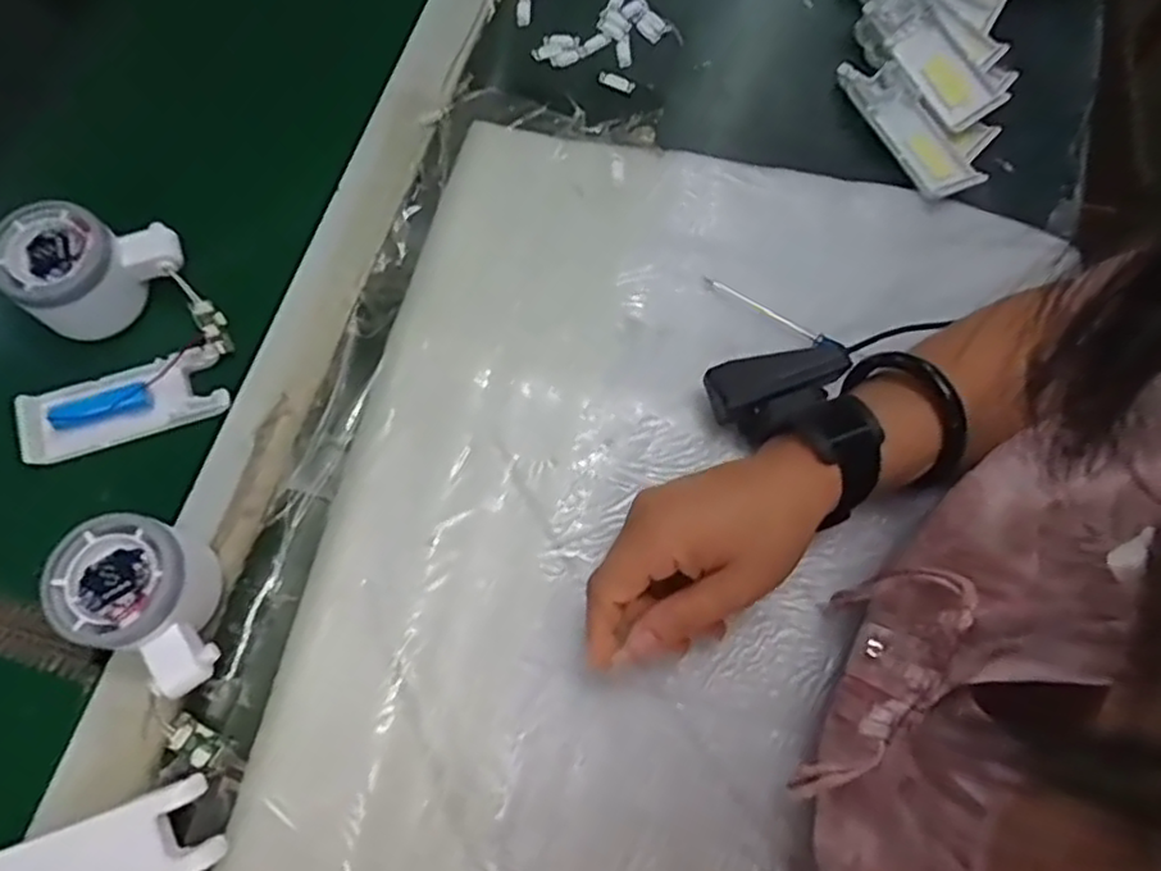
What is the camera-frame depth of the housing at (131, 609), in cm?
35.6
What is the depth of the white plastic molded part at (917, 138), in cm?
48.7
